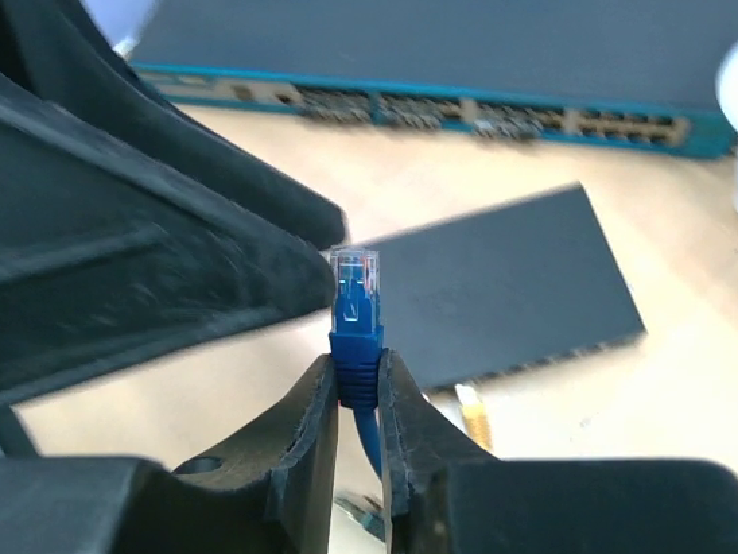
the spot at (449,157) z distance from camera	377 mm
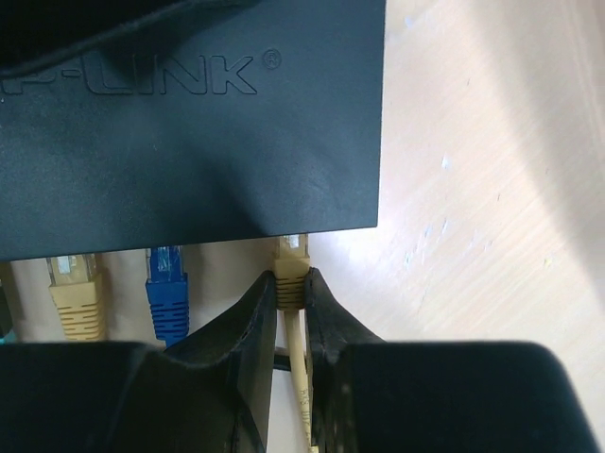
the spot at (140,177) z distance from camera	104 mm
